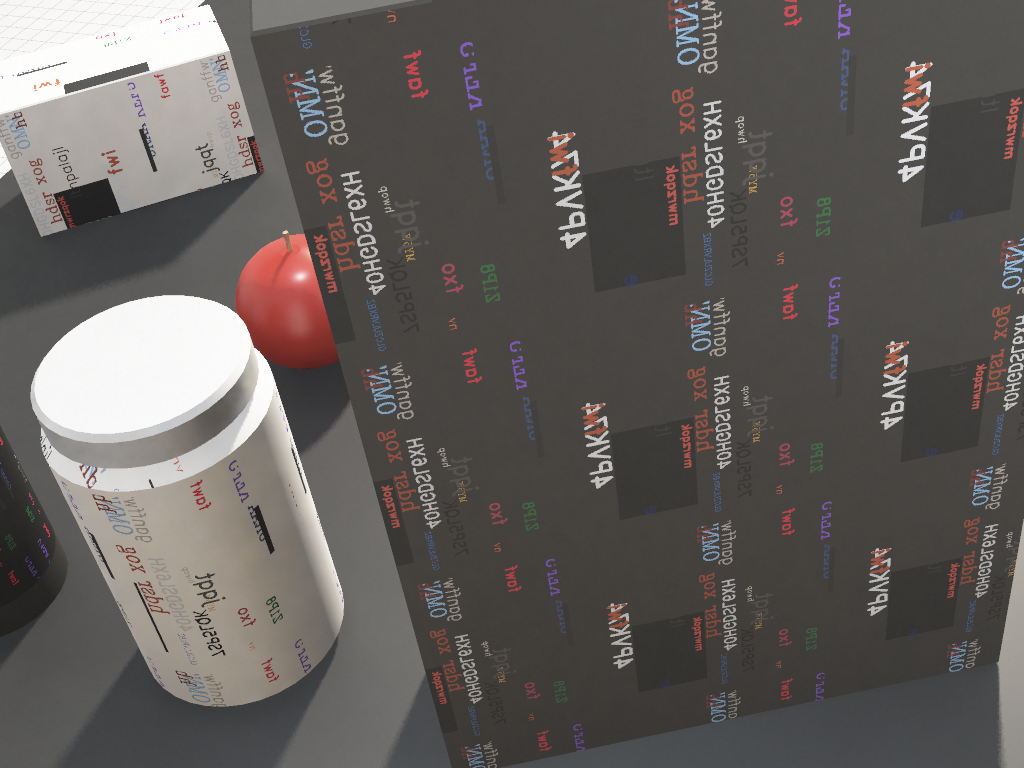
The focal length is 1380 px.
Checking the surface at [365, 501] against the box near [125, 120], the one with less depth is the surface at [365, 501].
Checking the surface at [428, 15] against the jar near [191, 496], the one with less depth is the surface at [428, 15].
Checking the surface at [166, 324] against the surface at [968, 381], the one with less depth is the surface at [968, 381].
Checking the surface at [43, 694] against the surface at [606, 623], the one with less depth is the surface at [606, 623].
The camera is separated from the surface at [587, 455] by 38 cm.
